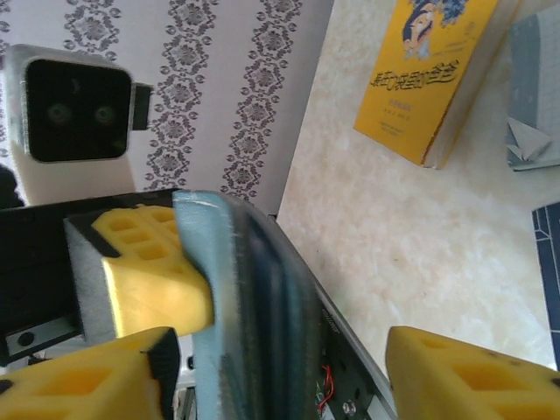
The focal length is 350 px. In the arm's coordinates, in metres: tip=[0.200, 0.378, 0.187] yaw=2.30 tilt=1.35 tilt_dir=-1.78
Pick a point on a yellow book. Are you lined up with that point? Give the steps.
Yellow book: at (437, 70)
Where the gripper would land if lowered straight down: right of the image
Error right in the image ≈ -0.045 m
Error up in the image ≈ 0.216 m
Image right, in the arm's axes = (cos(yaw), sin(yaw)) = (cos(2.30), sin(2.30)) = (-0.666, 0.746)
Image up, in the arm's axes = (-sin(yaw), cos(yaw)) = (-0.746, -0.666)
Move = error right × image right + error up × image up = -0.045 × (-0.666, 0.746) + 0.216 × (-0.746, -0.666) = (-0.131, -0.177) m
Goal = tip + move = (0.200, 0.378) + (-0.131, -0.177) = (0.069, 0.201) m
Distance to move = √((-0.131)² + (-0.177)²) = 0.220 m
Lined up (within 0.02 m)? 0.220 ≥ 0.02, so no
